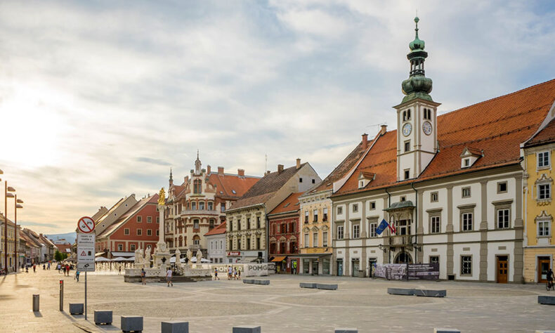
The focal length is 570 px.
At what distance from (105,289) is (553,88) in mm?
37242

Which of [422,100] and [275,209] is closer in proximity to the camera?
[422,100]

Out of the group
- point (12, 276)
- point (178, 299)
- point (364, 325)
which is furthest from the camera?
point (12, 276)

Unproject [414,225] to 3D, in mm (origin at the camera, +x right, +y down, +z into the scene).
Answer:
(12353, 5339, 50875)

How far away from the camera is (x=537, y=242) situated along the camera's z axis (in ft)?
131

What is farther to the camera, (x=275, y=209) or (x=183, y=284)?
(x=275, y=209)

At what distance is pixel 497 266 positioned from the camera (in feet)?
140

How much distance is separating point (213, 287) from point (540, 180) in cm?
2441

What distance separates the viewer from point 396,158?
57.1 m

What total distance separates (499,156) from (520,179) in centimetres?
300

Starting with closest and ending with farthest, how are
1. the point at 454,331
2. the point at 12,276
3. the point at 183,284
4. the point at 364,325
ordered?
the point at 454,331 → the point at 364,325 → the point at 183,284 → the point at 12,276

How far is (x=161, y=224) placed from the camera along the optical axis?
57719 millimetres

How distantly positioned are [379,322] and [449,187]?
31625 mm

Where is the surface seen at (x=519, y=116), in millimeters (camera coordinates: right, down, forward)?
(19574, -4006, 45750)

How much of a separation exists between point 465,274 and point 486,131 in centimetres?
1233

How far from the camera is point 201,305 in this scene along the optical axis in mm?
24578

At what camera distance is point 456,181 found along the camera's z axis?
46.8m

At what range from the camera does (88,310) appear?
22125 mm

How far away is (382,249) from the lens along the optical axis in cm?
5372

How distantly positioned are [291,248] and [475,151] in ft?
100

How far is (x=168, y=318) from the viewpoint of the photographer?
1947 centimetres

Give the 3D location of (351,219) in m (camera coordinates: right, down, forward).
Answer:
(7.75, 5.54, 59.12)

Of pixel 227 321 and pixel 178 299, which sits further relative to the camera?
pixel 178 299
